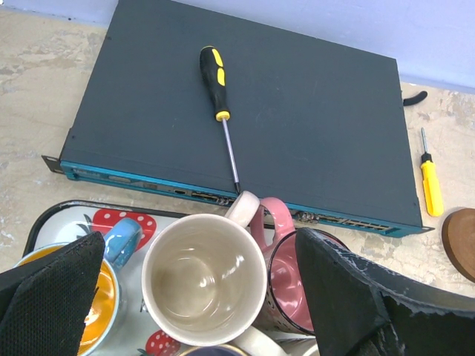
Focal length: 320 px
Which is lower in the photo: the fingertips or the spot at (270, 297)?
The spot at (270, 297)
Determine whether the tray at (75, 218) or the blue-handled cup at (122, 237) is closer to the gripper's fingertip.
The blue-handled cup
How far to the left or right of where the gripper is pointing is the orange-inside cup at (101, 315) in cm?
Left by 7.8 cm
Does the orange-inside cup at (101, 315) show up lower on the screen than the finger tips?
Yes
